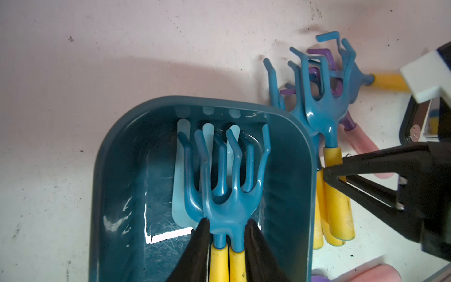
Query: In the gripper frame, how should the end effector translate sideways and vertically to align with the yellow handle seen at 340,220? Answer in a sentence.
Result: You'd move 127 mm to the right and 67 mm down.
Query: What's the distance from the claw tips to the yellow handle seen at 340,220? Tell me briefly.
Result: 154 mm away.
